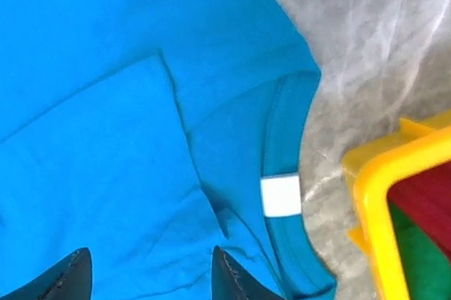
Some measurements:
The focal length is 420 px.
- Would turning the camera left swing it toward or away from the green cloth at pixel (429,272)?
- away from
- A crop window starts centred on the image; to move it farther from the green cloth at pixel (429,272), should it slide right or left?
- left
